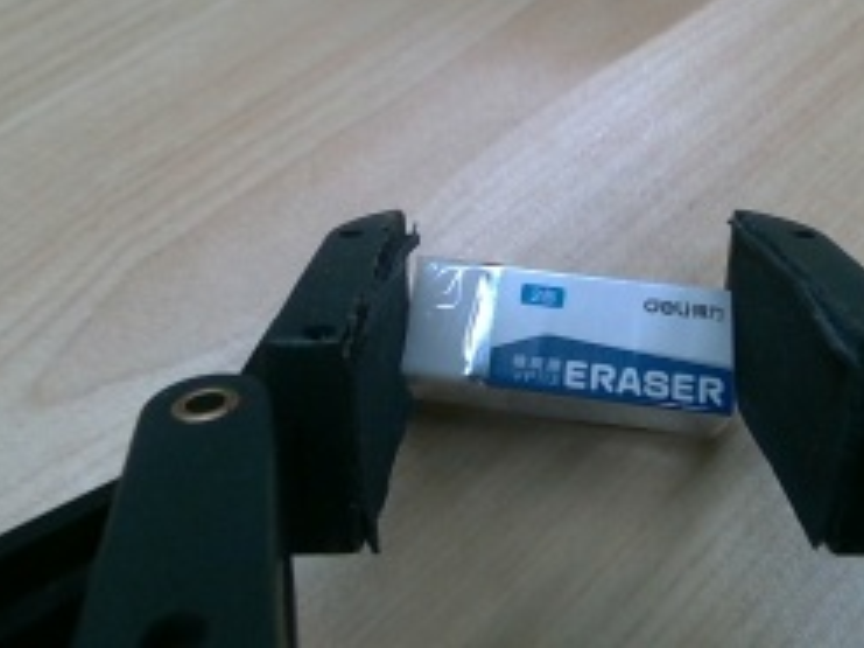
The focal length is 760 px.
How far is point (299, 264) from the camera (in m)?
0.12
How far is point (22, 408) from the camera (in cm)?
11.1
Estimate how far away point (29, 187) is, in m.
0.13
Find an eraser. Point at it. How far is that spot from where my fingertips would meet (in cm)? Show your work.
Where the fingertips would meet: at (558, 278), depth ≈ 11.4 cm
Eraser: at (568, 345), depth ≈ 9.0 cm
Ahead = object depth - fingertip depth = 9.0 - 11.4 = -2.4 cm
Right of the fingertips ≈ -0.1 cm
Down from the fingertips ≈ 0.6 cm
Total distance = sqrt(ahead^2 + right^2 + down^2) = sqrt((-2.4)^2 + (-0.1)^2 + 0.6^2) = 2.5 cm
